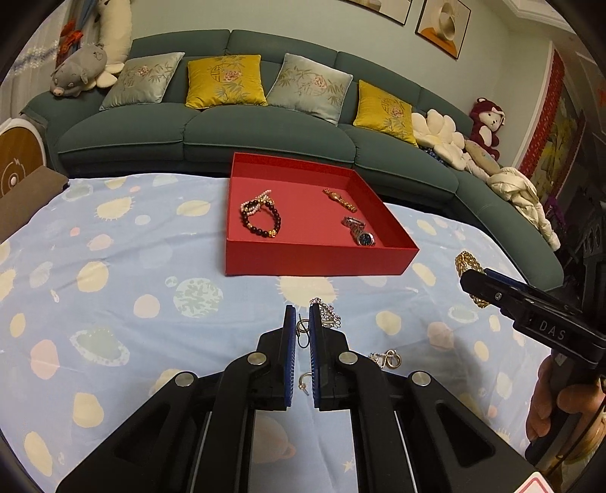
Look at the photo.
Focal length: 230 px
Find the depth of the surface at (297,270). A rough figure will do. 26 centimeters
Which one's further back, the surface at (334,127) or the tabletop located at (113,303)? The surface at (334,127)
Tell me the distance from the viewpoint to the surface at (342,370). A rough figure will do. 7 centimeters
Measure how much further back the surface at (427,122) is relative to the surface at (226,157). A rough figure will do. 49 centimeters
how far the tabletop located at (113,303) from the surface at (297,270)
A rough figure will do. 20 centimeters
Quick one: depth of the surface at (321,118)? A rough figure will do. 112 centimeters
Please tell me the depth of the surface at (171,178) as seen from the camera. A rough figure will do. 35 centimeters
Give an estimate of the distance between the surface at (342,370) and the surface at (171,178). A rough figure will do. 41 centimeters
